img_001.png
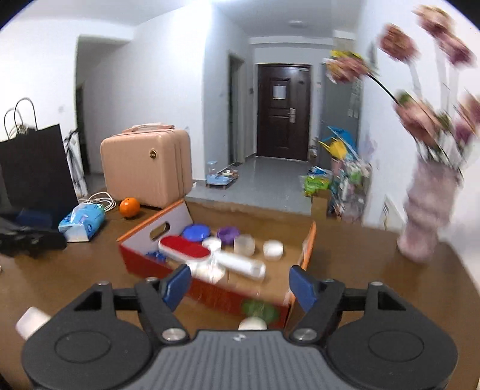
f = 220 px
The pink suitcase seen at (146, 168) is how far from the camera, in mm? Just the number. 589
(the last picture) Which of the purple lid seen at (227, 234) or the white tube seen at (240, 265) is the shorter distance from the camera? white tube
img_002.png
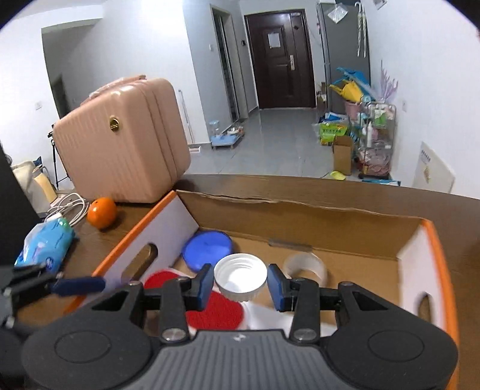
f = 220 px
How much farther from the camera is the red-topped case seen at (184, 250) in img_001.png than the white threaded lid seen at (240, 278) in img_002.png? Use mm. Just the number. 291
